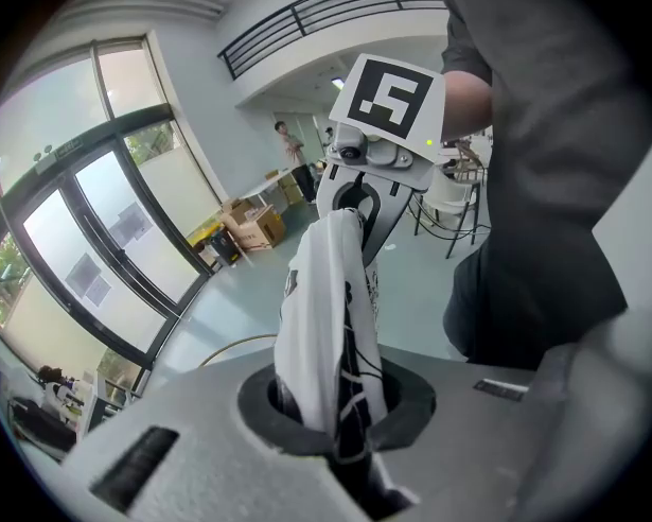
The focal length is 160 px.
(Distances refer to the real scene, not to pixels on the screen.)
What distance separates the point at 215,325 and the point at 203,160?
2.148m

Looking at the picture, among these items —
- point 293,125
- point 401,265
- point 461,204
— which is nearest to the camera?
point 461,204

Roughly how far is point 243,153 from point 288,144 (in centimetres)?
77.0

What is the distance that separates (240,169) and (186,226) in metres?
1.188

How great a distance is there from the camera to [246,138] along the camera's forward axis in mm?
2163

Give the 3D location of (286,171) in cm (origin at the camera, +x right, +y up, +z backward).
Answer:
(-65.8, 148.8, -242.6)

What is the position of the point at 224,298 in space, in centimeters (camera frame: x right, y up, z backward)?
(-115.3, -42.7, -162.8)

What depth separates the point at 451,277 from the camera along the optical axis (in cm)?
98.8

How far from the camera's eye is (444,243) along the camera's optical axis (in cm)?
121.0

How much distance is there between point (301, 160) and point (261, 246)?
4.967 feet

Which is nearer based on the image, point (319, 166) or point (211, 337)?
point (211, 337)

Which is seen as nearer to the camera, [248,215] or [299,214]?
[248,215]

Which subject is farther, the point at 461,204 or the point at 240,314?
the point at 240,314

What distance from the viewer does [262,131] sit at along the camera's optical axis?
95.65 inches

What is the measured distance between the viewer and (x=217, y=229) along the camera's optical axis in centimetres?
191.4

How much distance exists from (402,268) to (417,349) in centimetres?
61.8

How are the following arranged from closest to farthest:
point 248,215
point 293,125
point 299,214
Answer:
point 248,215
point 299,214
point 293,125

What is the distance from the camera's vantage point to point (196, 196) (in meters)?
1.851

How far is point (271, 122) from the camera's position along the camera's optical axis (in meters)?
2.607

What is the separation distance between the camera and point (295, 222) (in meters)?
2.444

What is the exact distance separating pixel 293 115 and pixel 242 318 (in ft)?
16.032

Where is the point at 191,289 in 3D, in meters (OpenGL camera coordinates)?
(-1.828, -0.382, -1.804)

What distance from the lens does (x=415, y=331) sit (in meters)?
0.846
